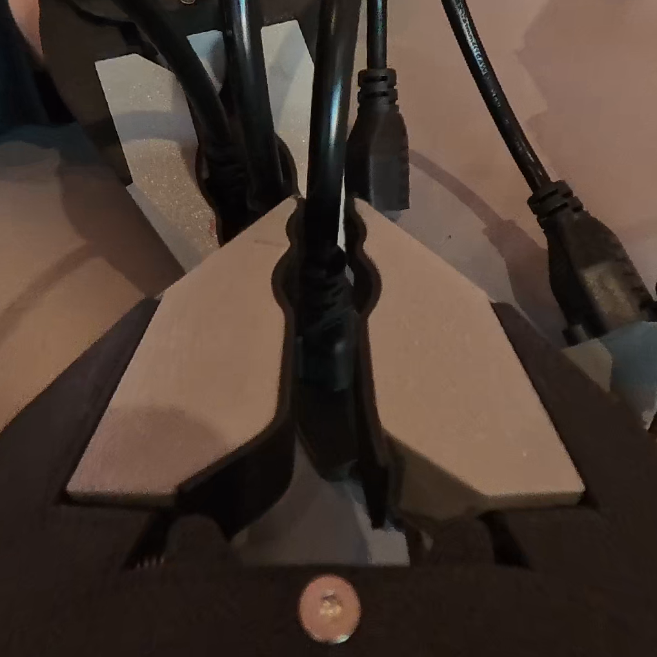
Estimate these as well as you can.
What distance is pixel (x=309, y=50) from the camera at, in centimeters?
Maybe 17.2 centimeters.
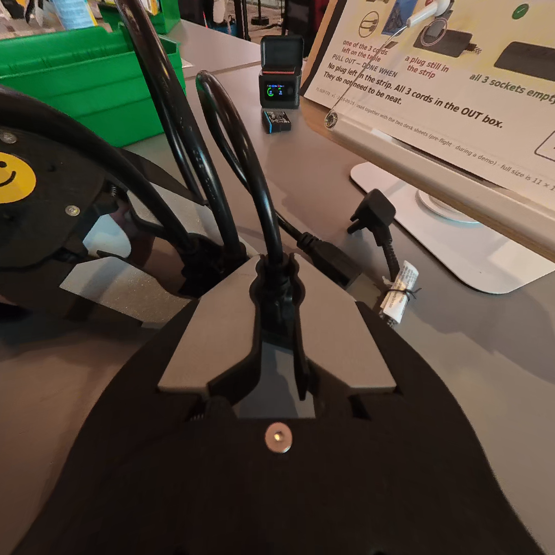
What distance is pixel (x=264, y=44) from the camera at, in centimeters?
Maybe 41.4 centimeters.
